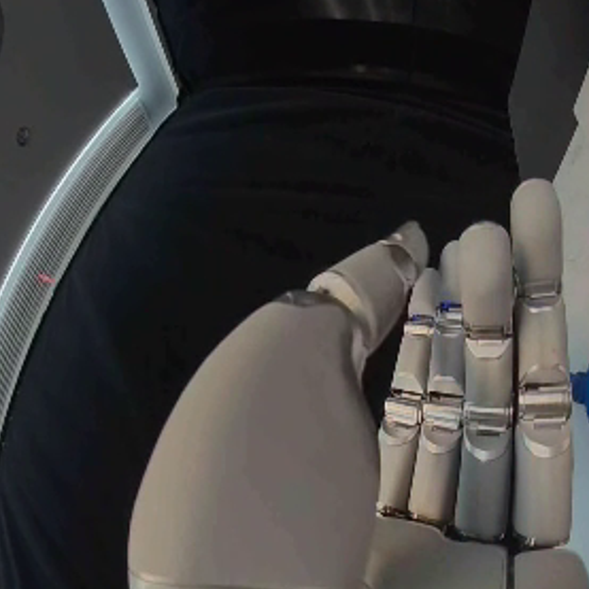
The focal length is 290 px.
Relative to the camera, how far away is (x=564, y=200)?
0.23m

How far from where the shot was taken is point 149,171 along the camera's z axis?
1280mm

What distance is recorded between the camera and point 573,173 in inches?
8.38

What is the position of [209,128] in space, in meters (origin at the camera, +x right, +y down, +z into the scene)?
(-0.415, -0.628, 1.298)

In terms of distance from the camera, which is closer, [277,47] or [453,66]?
[453,66]

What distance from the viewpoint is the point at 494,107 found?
98.9 centimetres

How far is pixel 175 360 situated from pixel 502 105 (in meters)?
1.46

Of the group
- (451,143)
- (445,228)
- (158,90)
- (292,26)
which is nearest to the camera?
(445,228)

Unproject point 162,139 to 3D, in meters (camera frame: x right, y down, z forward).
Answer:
(-0.699, -0.652, 1.399)

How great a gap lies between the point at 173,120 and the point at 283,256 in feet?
3.74

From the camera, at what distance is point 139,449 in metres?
0.69

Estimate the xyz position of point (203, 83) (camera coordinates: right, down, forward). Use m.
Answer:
(-0.537, -0.941, 1.475)

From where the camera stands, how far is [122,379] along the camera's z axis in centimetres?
79.8

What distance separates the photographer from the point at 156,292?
0.91 meters

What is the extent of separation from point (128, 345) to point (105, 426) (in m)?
0.21

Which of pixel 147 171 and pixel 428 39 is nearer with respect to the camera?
pixel 428 39

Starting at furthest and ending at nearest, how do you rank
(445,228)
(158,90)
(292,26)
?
1. (158,90)
2. (292,26)
3. (445,228)

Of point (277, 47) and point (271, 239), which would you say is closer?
point (271, 239)

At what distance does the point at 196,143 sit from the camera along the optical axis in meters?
1.27

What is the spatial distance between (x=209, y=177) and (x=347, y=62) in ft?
2.36

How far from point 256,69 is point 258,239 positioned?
0.89 metres

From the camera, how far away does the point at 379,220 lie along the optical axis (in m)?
0.81

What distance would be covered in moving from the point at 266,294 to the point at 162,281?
1.269ft
